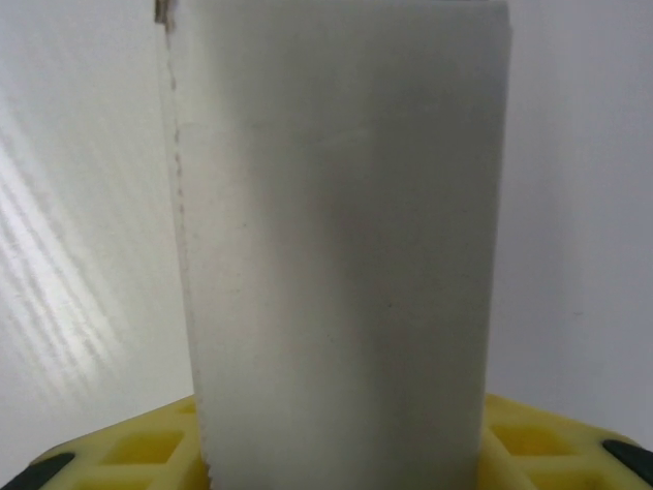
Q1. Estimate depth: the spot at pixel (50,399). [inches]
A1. 6.0 in

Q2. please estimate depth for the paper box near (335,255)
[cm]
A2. 5.3 cm

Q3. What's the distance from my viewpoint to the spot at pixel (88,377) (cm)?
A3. 15.3 cm

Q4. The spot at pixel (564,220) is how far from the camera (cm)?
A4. 19.8 cm

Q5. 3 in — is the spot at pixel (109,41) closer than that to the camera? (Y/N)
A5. N

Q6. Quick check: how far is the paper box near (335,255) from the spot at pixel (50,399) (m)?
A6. 0.155 m

